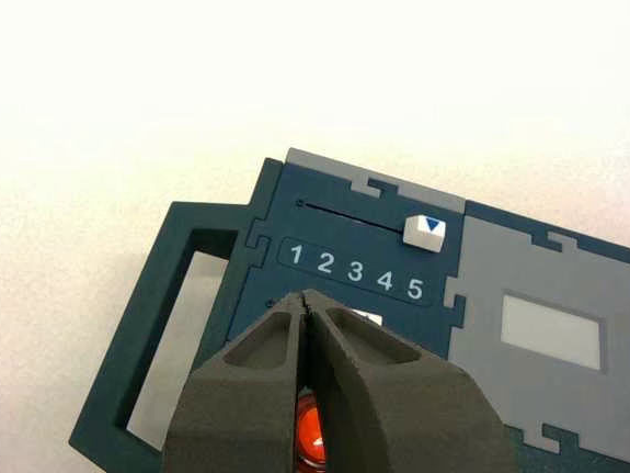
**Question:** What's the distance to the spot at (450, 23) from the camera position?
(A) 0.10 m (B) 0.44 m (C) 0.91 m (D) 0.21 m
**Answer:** (B)

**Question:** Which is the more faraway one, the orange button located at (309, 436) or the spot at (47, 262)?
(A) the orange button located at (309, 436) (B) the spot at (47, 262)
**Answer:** (B)

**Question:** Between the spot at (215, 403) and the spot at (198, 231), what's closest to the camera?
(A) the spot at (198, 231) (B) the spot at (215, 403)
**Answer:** (B)

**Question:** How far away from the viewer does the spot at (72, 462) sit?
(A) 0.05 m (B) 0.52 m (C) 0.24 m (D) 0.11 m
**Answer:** (C)

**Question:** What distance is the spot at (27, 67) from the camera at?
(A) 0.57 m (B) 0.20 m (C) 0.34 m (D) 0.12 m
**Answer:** (C)

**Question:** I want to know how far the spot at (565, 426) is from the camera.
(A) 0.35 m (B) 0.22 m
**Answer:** (B)

